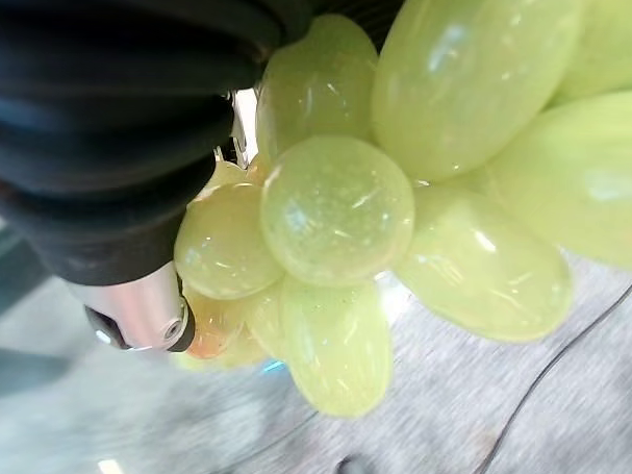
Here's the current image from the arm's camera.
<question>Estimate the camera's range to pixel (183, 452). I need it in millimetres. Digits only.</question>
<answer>582</answer>
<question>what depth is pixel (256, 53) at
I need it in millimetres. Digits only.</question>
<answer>61</answer>
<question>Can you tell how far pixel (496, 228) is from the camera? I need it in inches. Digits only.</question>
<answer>2.8</answer>
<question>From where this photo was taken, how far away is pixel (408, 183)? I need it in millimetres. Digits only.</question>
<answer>70</answer>
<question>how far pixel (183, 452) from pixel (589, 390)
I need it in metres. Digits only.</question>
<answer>0.742</answer>
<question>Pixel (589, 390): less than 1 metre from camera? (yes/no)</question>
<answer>Yes.</answer>
